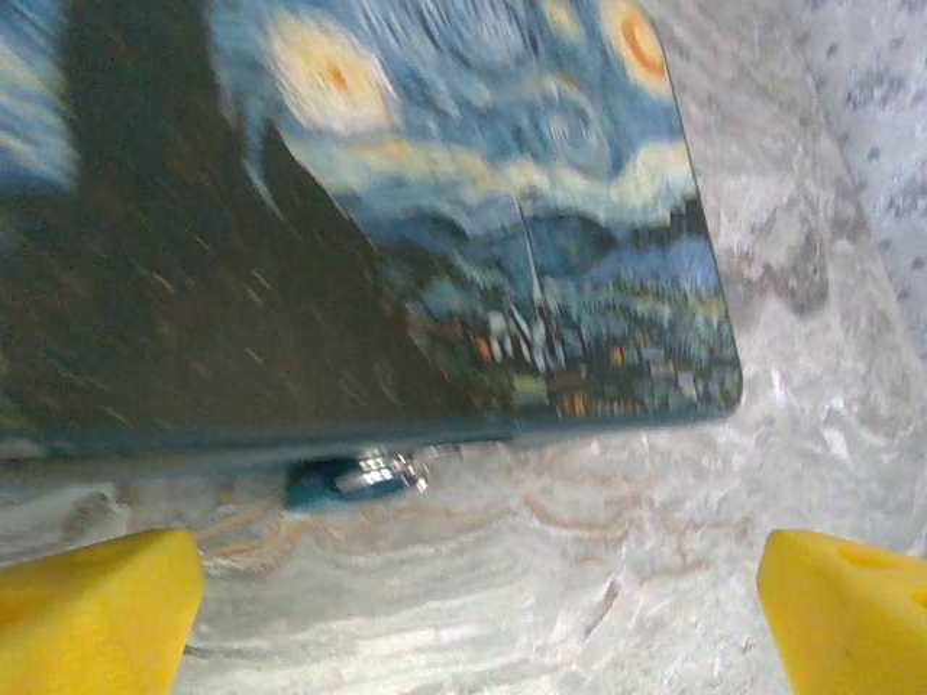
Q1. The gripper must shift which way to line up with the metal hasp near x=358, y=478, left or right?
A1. left

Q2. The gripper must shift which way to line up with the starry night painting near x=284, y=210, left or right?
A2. left

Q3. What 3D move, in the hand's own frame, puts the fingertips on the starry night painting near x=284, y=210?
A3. 0.028 meters to the left, 0.054 meters up, 0.013 meters forward

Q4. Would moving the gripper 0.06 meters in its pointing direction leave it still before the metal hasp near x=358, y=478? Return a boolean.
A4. false

